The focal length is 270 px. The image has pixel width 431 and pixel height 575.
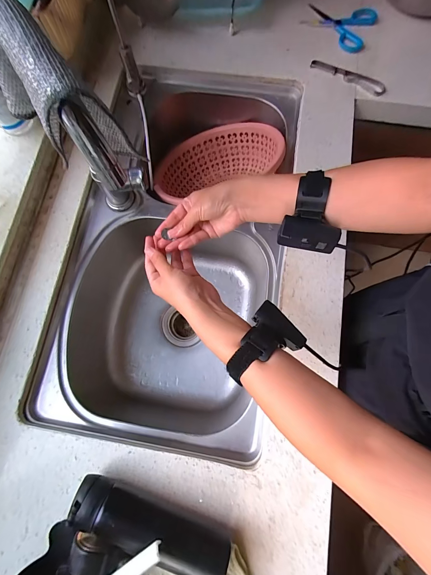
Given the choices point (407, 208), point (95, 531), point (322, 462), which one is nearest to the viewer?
point (322, 462)

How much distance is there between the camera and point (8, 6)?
185 mm

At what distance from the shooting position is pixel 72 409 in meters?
0.470

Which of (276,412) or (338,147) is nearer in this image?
(276,412)

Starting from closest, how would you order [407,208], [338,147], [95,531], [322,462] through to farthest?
[322,462] < [407,208] < [95,531] < [338,147]

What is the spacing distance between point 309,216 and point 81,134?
0.252m

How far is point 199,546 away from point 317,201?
18.27 inches

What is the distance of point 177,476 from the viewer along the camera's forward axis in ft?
1.374

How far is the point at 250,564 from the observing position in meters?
0.392

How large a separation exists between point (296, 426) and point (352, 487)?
0.059 meters

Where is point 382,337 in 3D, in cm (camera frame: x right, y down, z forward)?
(23.1, 6.9, 38.0)

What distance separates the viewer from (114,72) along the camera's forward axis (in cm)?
69.9

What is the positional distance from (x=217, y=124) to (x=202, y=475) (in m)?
0.769

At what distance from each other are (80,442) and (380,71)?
0.928 metres

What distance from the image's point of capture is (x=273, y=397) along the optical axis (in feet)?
0.890

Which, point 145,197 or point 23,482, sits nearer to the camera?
point 23,482

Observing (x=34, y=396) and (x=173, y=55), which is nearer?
(x=34, y=396)

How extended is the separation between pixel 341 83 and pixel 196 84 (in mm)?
318

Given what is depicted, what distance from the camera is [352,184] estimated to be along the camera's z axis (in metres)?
0.313

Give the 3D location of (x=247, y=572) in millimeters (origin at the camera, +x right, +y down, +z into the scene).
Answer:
(44, 399, 385)

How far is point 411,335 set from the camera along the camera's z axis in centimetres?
30.1

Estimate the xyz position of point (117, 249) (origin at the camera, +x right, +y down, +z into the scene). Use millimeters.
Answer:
(-247, -94, 691)

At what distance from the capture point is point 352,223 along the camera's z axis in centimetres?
33.2
